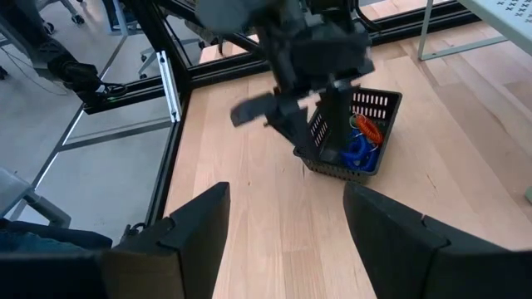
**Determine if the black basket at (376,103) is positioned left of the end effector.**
nope

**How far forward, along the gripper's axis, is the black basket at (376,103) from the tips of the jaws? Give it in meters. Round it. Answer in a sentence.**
The fingertips would draw level with the black basket at (376,103) after a forward move of 0.32m.

